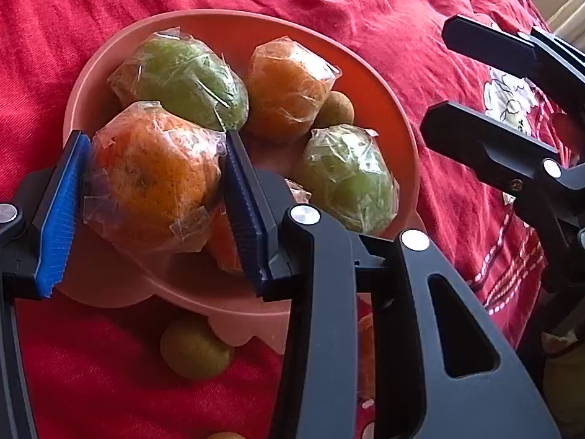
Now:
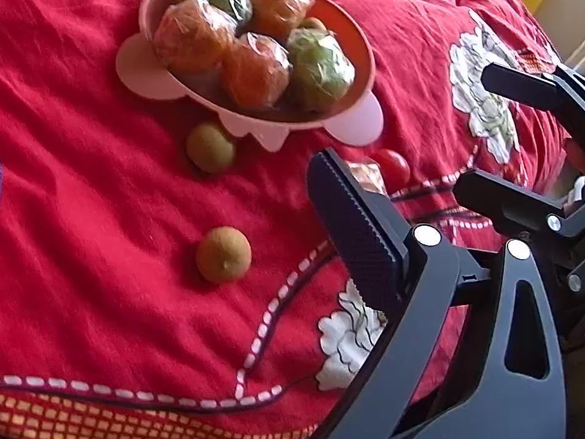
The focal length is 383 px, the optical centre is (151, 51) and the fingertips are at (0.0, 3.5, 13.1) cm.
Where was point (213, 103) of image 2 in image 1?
[198, 299]
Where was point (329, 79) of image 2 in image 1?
[372, 227]
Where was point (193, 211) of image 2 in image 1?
[178, 424]
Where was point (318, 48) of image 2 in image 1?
[357, 176]
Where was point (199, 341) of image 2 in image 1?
out of view
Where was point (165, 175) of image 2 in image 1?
[133, 394]
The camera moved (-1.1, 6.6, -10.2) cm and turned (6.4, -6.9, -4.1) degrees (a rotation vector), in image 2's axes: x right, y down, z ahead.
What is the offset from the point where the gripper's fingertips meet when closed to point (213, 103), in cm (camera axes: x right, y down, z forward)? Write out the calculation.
Match in image 1: (198, 299)
Lens distortion: too large to triangulate
Depth ≈ 19.0 cm
Right of the camera = (x − centre x) × depth / focal length = (213 − 151) × 19.0 / 383 = 3.1 cm
Down from the camera = (y − centre y) × depth / focal length = (103 − 51) × 19.0 / 383 = 2.6 cm
From the fingertips = (right, down, depth) − fingertips = (3.1, 2.6, 19.0) − (0.0, 3.5, 13.1) = (3.1, -0.9, 5.9) cm
Between the fingers? no
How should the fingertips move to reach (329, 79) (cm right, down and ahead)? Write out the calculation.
Match in image 1: (372, 227)
Lens distortion: too large to triangulate
Depth ≈ 19.6 cm
Right of the camera ≈ 9.9 cm
Down from the camera ≈ 1.6 cm
From the fingertips = (right, down, depth) − fingertips = (9.9, 1.6, 19.6) − (0.0, 3.5, 13.1) = (9.9, -1.9, 6.5) cm
Between the fingers? no
